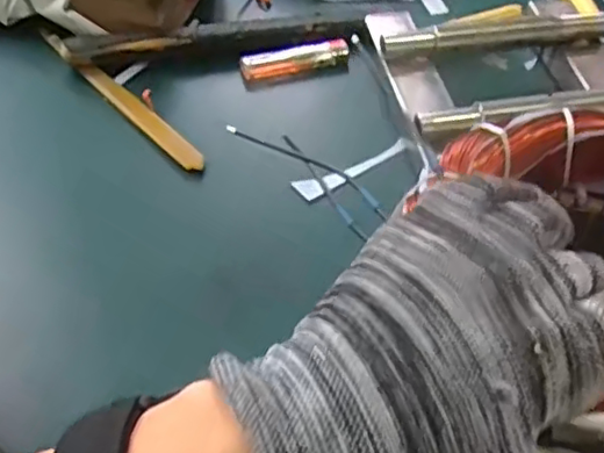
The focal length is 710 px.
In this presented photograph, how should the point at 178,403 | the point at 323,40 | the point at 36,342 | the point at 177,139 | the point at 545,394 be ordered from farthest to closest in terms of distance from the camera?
the point at 323,40, the point at 177,139, the point at 36,342, the point at 178,403, the point at 545,394

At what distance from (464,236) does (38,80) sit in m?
0.466

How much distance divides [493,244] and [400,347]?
0.041 metres

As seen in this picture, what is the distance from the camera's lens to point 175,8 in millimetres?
594

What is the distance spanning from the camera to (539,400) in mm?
181

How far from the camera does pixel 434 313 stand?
19.0 centimetres

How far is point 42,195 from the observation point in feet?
1.696

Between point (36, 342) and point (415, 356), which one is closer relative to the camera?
point (415, 356)

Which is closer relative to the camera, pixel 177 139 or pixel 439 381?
pixel 439 381

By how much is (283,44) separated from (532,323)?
0.430 meters

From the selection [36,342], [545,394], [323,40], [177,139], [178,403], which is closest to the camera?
[545,394]

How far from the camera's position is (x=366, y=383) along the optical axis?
18.8cm

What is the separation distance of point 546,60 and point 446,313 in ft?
1.443

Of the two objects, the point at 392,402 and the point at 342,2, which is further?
the point at 342,2

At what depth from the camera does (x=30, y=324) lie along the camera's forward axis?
0.440m

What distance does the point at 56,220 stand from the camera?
1.651 ft

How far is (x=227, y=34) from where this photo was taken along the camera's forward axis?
56.1cm

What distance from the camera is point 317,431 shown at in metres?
0.187

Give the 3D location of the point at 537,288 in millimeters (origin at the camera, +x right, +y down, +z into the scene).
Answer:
(63, 17, 189)

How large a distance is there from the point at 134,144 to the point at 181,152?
5.1 centimetres

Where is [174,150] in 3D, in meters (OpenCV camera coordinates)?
(-0.089, -0.053, 0.502)

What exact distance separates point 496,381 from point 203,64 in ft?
1.426

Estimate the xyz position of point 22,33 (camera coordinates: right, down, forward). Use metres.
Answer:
(-0.230, -0.159, 0.595)
